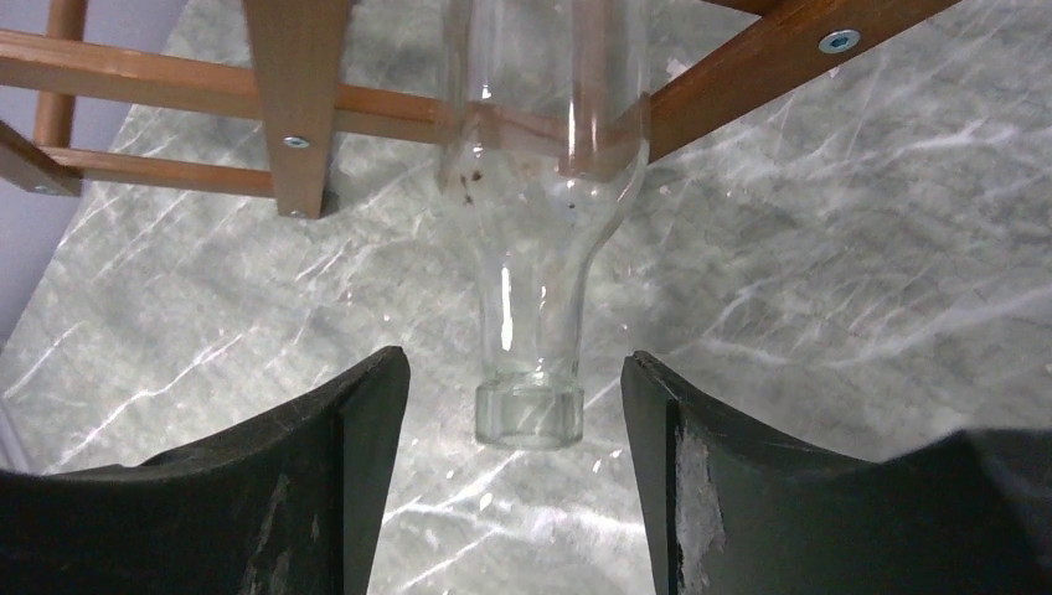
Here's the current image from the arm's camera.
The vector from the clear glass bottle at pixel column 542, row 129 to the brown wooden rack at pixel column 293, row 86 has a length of 6.5 centimeters.
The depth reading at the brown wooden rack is 13.7 centimeters.
